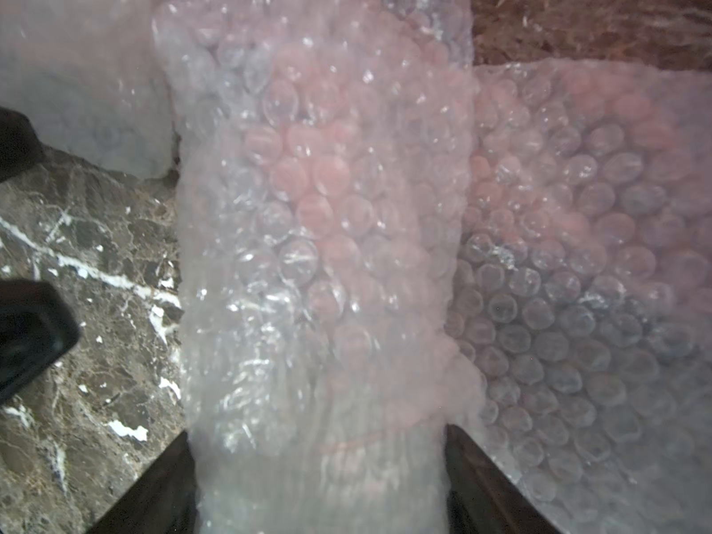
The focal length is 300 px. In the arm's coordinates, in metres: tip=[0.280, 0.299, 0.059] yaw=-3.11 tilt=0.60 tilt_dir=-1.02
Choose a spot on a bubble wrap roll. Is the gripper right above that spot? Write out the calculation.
Bubble wrap roll: pixel (309, 231)
Going straight down, the gripper lands at: (344, 402)
Error right in the picture ≈ 0.008 m, ignoring height (the point only appears left of the landing spot because of the viewpoint)
Error up in the picture ≈ 0.059 m
Picture right, in the arm's axes = (cos(yaw), sin(yaw)) = (cos(-3.11), sin(-3.11)) = (-1.000, -0.032)
Picture up, in the arm's axes = (-sin(yaw), cos(yaw)) = (0.032, -1.000)
Move = error right · picture right + error up · picture up = 0.008 · (-1.000, -0.032) + 0.059 · (0.032, -1.000) = (-0.006, -0.059) m
New position = tip + move = (0.280, 0.299) + (-0.006, -0.059) = (0.274, 0.240) m
Distance to move = √((-0.006)² + (-0.059)²) = 0.059 m
Lined up (within 0.02 m)? 0.059 ≥ 0.02, so no
